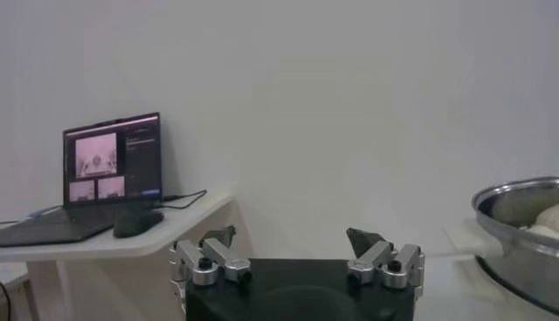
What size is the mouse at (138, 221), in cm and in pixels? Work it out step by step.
Actual span ≈ 9.3 cm
Endpoints: (114, 227), (163, 216)
Span in the image = √((163 − 114)² + (227 − 216)²) = 50 px
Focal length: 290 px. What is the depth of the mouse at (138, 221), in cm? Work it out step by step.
Depth = focal length × actual span ÷ span in the image = 290 × 9.3 ÷ 50 = 53.9 cm
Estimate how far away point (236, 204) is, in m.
0.80
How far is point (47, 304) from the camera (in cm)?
80.2
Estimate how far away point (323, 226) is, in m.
0.74
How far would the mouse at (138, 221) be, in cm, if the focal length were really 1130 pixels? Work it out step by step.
Depth = focal length × actual span ÷ span in the image = 1130 × 9.3 ÷ 50 = 210.2 cm
